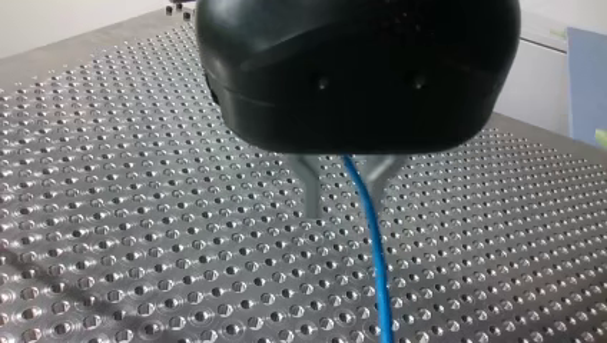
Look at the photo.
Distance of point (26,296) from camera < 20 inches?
yes
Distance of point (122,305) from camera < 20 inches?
yes
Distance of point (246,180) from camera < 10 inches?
no
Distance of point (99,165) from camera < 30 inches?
yes
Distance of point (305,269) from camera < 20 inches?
yes
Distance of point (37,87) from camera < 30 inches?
yes
